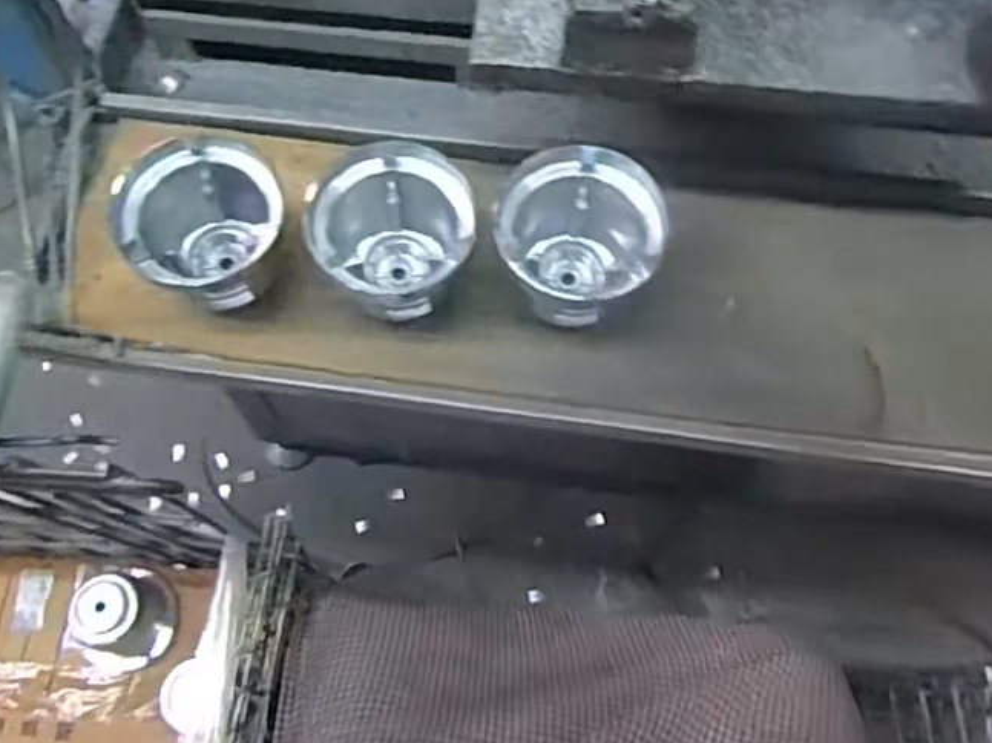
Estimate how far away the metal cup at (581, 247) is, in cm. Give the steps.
Edge pixels: (579, 144), (579, 328)
Real span ≈ 10.7 cm
Span in pixels = 328 - 144 = 184 px
Focal length ≈ 880 px
Distance = focal length · real span / span in pixels = 880 · 10.7 / 184 = 51.2 cm
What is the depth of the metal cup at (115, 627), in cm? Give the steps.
Edge pixels: (66, 620), (179, 620)
Real span ≈ 10.7 cm
Span in pixels = 179 - 66 = 113 px
Distance = focal length · real span / span in pixels = 880 · 10.7 / 113 = 83.3 cm
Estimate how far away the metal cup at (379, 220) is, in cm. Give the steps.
Edge pixels: (389, 140), (389, 322)
Real span ≈ 10.7 cm
Span in pixels = 322 - 140 = 182 px
Distance = focal length · real span / span in pixels = 880 · 10.7 / 182 = 51.7 cm
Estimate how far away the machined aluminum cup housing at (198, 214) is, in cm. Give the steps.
Edge pixels: (209, 136), (209, 310)
Real span ≈ 10.4 cm
Span in pixels = 310 - 136 = 174 px
Distance = focal length · real span / span in pixels = 880 · 10.4 / 174 = 52.6 cm
